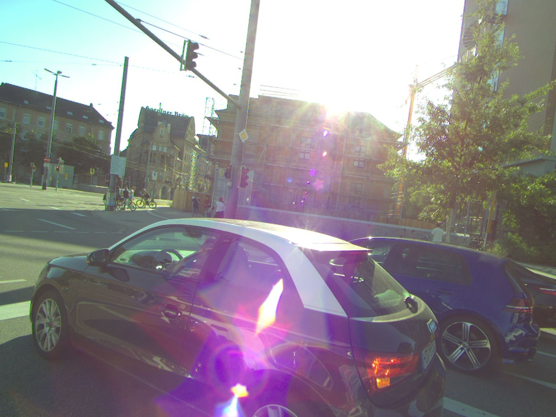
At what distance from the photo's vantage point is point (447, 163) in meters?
9.93

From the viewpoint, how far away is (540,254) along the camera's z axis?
2104cm

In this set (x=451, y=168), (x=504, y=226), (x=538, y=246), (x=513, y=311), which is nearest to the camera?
(x=513, y=311)

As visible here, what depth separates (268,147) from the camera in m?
38.0

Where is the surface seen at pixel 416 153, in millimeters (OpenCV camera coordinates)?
(3953, -1502, 9604)

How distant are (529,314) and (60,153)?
3375 inches

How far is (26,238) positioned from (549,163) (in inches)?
1250

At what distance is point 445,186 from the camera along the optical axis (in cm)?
872

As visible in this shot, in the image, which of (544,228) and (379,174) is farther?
(379,174)

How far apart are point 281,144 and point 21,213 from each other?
1002 inches

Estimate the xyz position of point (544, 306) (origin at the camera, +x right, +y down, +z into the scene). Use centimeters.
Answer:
(455, 161, 556)

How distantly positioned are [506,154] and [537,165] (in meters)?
23.2

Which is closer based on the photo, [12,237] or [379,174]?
[12,237]

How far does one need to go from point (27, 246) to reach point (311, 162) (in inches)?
1219

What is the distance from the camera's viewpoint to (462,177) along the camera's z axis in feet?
28.8

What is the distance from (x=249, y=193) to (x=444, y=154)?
2158 cm

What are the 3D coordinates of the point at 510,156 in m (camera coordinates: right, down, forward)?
(6.14, -1.32, 8.77)

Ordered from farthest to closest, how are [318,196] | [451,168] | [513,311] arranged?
[318,196], [451,168], [513,311]

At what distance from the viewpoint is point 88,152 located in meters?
81.4

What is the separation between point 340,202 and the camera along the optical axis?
37919mm

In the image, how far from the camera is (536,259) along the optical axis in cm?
2104

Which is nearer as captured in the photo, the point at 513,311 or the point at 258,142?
the point at 513,311

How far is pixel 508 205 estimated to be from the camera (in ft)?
95.5
